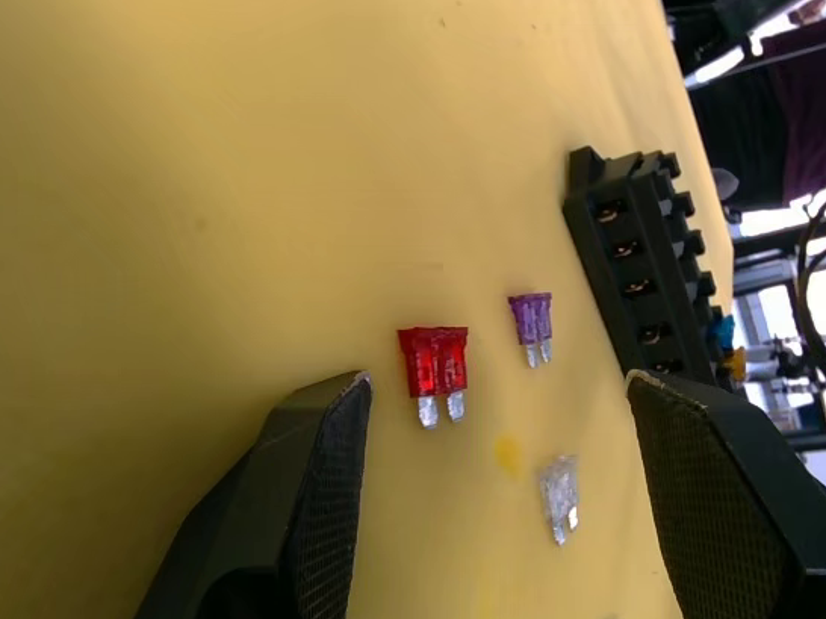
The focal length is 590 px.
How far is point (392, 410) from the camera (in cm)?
10.3
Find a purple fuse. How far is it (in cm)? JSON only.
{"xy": [531, 318], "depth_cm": 15.0}
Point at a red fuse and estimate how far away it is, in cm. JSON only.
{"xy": [433, 362], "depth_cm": 11.1}
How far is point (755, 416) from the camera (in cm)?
7.2
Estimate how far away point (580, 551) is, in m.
0.151
